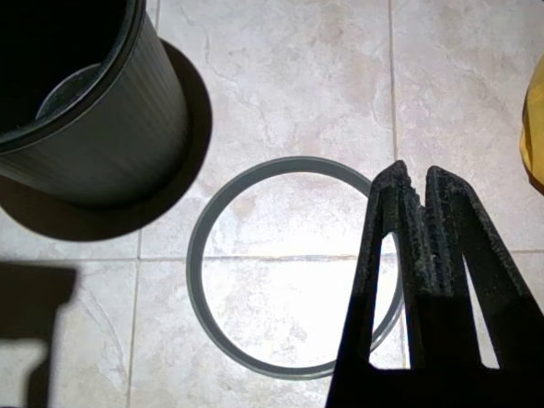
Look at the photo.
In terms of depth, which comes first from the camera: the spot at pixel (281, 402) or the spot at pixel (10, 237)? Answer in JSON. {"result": "spot at pixel (281, 402)"}
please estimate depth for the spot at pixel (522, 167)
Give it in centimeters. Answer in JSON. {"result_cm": 68.7}
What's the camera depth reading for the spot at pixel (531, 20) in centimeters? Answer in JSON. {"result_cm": 73.8}
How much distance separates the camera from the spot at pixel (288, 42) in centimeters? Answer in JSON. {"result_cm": 77.5}
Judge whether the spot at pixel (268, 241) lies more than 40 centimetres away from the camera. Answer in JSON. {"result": true}
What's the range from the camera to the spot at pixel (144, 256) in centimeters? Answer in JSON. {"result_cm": 72.6}
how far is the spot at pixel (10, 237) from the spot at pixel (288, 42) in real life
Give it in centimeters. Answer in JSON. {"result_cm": 40.7}
